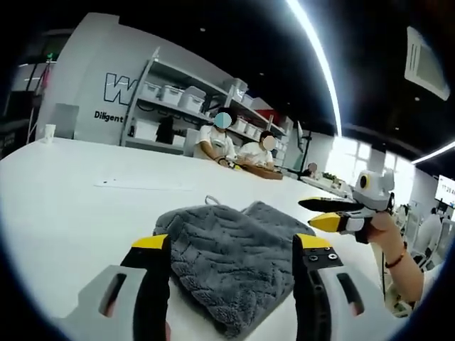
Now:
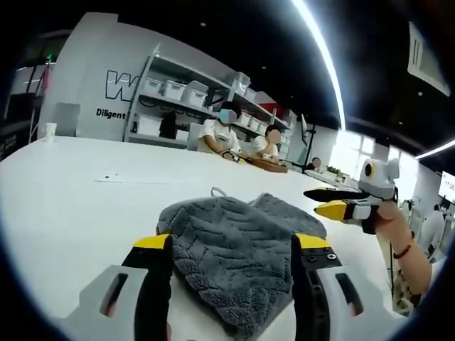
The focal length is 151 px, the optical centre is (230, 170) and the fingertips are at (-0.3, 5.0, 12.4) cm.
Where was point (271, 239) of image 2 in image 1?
[260, 245]
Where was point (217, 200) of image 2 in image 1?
[211, 208]
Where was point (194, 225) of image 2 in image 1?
[188, 231]
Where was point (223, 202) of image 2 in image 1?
[216, 210]
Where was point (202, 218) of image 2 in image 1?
[196, 225]
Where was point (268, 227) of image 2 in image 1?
[258, 234]
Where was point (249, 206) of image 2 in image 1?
[241, 214]
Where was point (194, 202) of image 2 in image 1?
[188, 210]
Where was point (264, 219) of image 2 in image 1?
[255, 226]
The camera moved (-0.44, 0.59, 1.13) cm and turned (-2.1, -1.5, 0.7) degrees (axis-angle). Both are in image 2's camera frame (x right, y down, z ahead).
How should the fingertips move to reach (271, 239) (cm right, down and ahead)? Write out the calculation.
Match in image 1: (260, 245)
Lens distortion: small
With the camera's turn undone = (260, 245) rotated by (2.1, 1.5, -0.7) degrees = (264, 238)
Disparity in x = 264 - 271 = -7 px, too small to triangulate
Estimated depth ~ 15.7 cm
Right of the camera ~ 4.8 cm
Down from the camera ~ 8.0 cm
From the fingertips = (right, down, depth) - fingertips = (4.8, 8.0, 15.7) - (-0.3, 5.0, 12.4) = (5.1, 3.0, 3.3) cm
Between the fingers? no
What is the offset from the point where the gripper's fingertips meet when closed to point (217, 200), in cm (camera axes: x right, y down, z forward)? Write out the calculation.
Match in image 1: (211, 208)
Lens distortion: small
With the camera's turn undone = (211, 208) rotated by (2.1, 1.5, -0.7) degrees = (216, 202)
Disparity in y = 202 - 200 = 2 px, too small to triangulate
Estimated depth ~ 19.2 cm
Right of the camera = (x - centre x) * depth / focal length = (217 - 230) * 19.2 / 151 = -1.7 cm
Down from the camera = (y - centre y) * depth / focal length = (200 - 170) * 19.2 / 151 = 3.8 cm
From the fingertips = (right, down, depth) - fingertips = (-1.7, 3.8, 19.2) - (-0.3, 5.0, 12.4) = (-1.4, -1.2, 6.8) cm
Between the fingers? no
